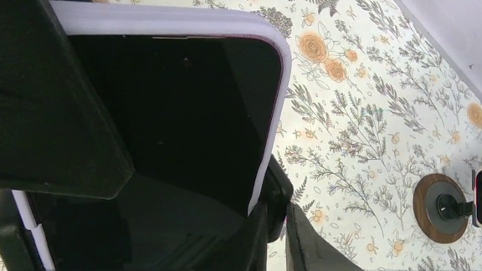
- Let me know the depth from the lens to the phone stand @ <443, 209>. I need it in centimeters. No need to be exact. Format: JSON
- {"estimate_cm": 48}
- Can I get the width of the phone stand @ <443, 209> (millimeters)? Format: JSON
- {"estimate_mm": 93}
